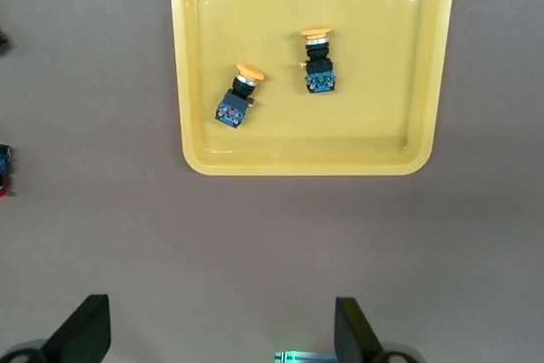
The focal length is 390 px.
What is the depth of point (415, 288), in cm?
61.0
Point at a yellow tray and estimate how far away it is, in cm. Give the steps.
Location: (237, 12)
Edge pixels: (176, 66), (441, 66)
Span in pixels = 441 - 176 = 265 px
Actual span: about 33.1 cm
Depth = focal length * actual span / span in pixels = 390 * 33.1 / 265 = 48.7 cm
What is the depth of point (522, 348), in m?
0.64
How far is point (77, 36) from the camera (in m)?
0.51
